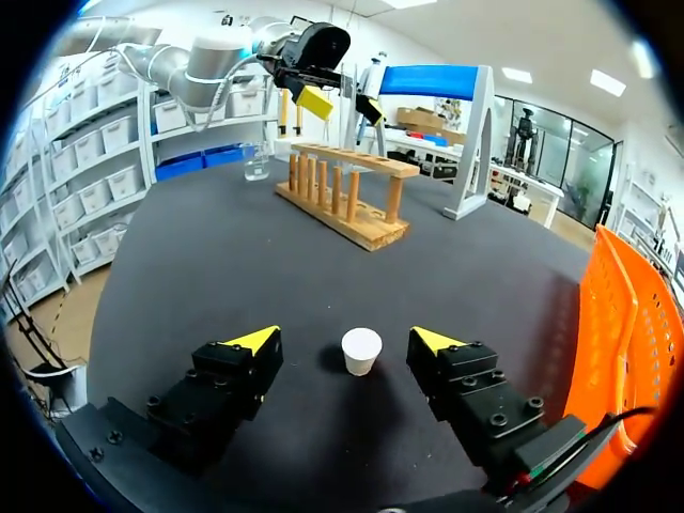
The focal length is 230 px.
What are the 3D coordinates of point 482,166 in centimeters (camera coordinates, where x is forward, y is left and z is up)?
(35.9, -26.3, 16.2)

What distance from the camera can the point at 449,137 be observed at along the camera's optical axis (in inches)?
109.07

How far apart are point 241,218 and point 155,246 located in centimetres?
13.4

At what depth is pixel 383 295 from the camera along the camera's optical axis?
182mm

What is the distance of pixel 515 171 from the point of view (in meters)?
1.40

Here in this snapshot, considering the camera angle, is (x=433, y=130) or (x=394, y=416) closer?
(x=394, y=416)

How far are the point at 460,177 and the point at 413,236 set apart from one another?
0.14 m

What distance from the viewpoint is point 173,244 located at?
0.748ft

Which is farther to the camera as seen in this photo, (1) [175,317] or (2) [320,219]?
(2) [320,219]

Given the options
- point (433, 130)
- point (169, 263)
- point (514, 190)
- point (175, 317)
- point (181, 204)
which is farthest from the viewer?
point (433, 130)

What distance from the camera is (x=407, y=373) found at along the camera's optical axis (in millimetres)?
122

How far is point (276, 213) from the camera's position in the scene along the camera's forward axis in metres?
0.31

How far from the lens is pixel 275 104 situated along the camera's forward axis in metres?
1.87

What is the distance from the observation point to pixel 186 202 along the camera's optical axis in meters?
0.35

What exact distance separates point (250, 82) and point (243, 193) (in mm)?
1504

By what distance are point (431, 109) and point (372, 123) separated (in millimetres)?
4417

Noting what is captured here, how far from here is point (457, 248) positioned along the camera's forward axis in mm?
250

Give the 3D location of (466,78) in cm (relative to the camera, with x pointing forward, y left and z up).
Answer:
(25.5, -20.0, 28.6)

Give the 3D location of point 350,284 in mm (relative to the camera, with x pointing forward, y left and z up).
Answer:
(192, -3, -30)

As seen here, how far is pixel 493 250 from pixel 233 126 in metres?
2.44

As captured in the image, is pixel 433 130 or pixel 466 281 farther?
pixel 433 130

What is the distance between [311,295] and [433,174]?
11.159 feet

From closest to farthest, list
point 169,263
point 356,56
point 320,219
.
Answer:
point 169,263 < point 320,219 < point 356,56
